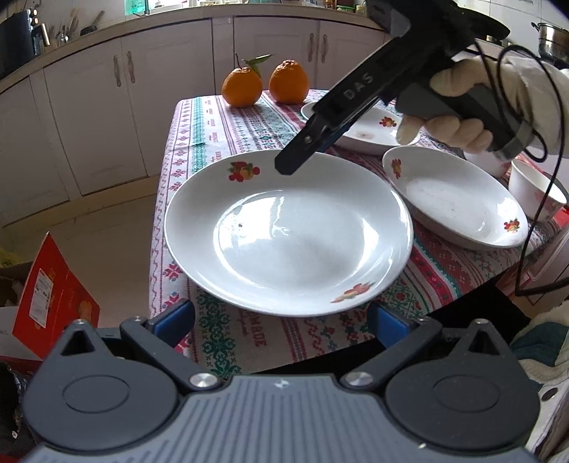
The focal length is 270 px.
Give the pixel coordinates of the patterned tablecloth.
column 231, row 142
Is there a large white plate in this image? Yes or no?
Yes
